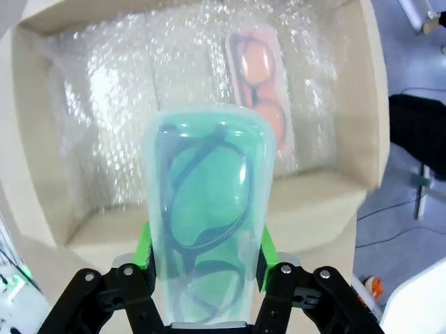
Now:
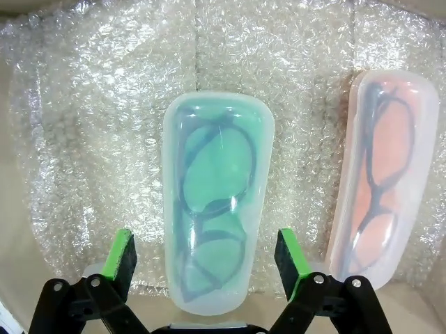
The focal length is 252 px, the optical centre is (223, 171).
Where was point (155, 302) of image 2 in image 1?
[142, 206]
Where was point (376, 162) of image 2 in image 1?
[248, 74]
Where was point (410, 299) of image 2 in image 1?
[328, 174]
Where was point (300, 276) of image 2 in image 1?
on the gripper
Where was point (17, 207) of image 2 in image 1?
[51, 141]
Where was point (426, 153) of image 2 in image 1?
[282, 65]
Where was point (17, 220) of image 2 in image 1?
[51, 149]
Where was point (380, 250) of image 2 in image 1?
[275, 129]
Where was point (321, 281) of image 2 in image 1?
on the gripper
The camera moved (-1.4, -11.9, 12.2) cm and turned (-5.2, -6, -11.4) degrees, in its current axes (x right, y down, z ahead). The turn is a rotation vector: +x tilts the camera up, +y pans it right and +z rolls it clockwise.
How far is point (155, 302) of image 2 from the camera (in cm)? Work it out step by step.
Same point in image 1: (142, 206)
Lens distortion: too large to triangulate
Depth by eye ≈ 19.9 cm
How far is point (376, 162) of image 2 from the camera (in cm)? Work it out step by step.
Same point in image 1: (248, 74)
Lens distortion: too large to triangulate
Depth by eye ≈ 13.5 cm
